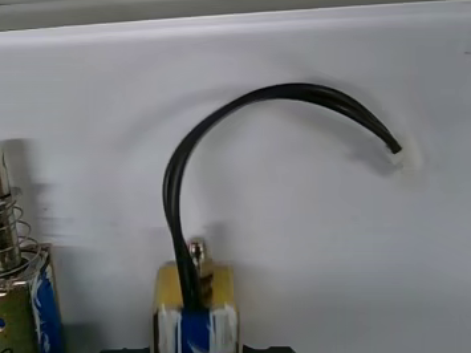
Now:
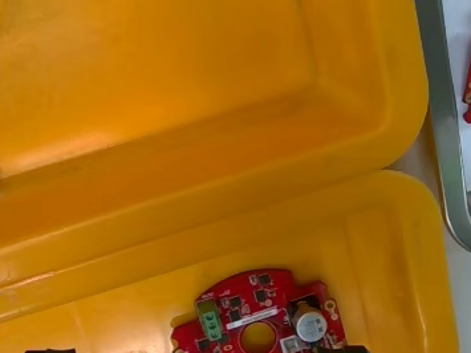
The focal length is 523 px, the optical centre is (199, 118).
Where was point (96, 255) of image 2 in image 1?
out of view
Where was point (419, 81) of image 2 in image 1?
out of view
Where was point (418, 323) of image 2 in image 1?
out of view
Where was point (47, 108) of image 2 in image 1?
out of view
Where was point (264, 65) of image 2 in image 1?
out of view
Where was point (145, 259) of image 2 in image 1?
out of view
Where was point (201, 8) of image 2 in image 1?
out of view
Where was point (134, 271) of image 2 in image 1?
out of view
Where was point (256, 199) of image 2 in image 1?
out of view
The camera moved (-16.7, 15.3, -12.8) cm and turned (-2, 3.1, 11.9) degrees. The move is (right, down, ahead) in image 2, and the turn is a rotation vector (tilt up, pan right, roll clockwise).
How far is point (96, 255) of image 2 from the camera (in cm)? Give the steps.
Match in image 1: out of view, so can't triangulate
Depth ≈ 19.2 cm
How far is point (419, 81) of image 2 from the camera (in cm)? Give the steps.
Match in image 1: out of view, so can't triangulate
Depth ≈ 18.9 cm
